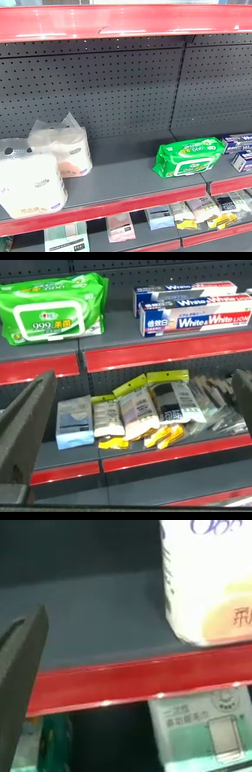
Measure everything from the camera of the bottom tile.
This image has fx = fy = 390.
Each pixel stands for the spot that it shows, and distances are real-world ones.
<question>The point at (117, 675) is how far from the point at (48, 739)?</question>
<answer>~26.3 cm</answer>
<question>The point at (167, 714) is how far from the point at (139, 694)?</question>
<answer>~28.4 cm</answer>
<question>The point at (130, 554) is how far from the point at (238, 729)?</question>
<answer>~34.1 cm</answer>
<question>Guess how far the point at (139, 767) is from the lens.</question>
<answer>~68.1 cm</answer>
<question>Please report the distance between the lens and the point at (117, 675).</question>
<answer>~35.2 cm</answer>
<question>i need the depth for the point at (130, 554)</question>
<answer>~46.9 cm</answer>
